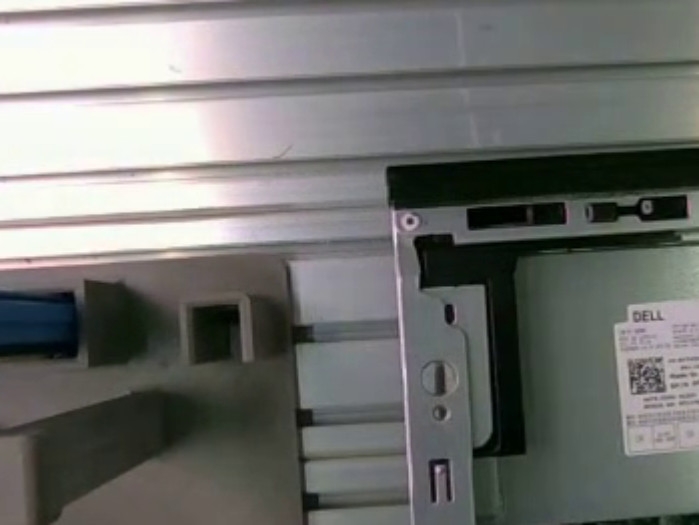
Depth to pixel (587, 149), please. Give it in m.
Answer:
The camera is 0.375 m from pixel (587, 149).
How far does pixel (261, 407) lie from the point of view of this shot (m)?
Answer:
0.376 m from the camera.
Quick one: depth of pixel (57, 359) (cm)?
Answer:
34.2 cm, roughly.
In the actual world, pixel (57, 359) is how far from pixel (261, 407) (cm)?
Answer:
Roughly 9.1 cm.
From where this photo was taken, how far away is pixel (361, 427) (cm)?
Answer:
Around 37.6 cm.
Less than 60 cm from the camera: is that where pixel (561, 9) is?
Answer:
yes
